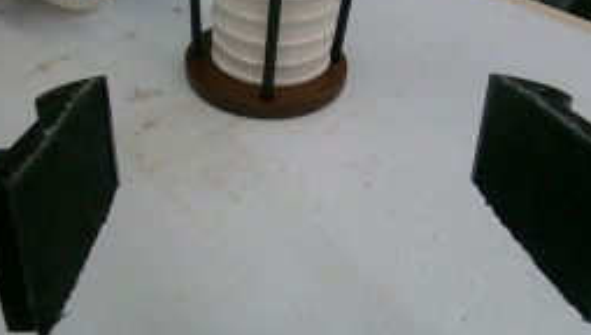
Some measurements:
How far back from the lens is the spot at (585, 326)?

The z-distance from the camera to the spot at (585, 326) is 223 millimeters.

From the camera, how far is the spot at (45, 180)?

Looking through the camera, the spot at (45, 180) is about 74 millimeters away.

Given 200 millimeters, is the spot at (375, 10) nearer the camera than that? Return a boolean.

False

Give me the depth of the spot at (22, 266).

In camera coordinates, the spot at (22, 266) has a depth of 69 millimeters.

